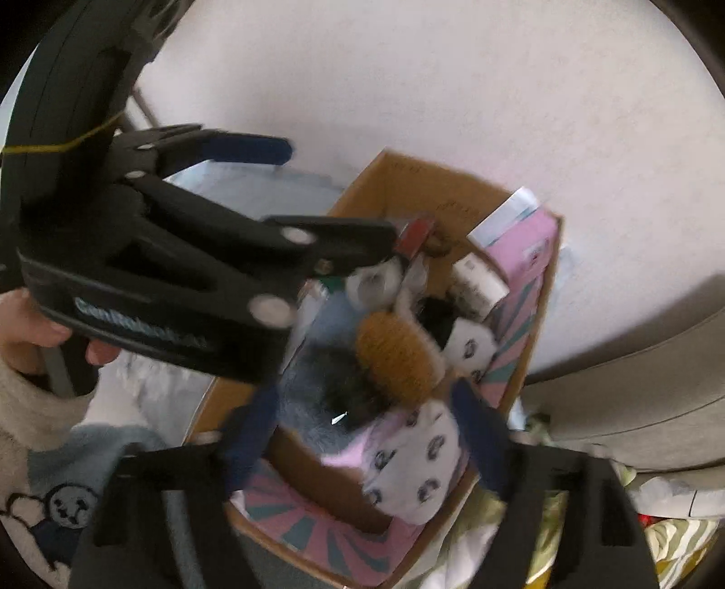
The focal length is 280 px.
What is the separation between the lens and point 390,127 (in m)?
0.247

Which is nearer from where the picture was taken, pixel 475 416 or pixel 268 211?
pixel 475 416

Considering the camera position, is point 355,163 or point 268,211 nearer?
point 355,163

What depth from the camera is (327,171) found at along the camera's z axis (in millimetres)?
360

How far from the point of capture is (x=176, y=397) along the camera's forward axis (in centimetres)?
28.5

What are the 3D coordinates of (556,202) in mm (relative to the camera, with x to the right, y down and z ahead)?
(195, -106, 218)

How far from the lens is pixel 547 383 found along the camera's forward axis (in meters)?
0.504

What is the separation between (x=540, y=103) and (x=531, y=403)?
61.7 centimetres

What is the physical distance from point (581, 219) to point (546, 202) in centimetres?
4.4

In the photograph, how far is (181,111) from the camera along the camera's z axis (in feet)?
1.076

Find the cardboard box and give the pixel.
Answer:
[518, 369]

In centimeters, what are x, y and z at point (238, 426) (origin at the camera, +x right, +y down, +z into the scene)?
(-4.4, 4.2, 8.4)

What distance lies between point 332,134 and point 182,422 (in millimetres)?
400

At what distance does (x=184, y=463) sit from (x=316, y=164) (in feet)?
1.271

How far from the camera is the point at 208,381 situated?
0.951 feet

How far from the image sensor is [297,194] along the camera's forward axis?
0.390m

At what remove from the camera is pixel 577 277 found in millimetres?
283

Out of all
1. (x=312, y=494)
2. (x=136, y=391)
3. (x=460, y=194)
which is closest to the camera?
(x=312, y=494)
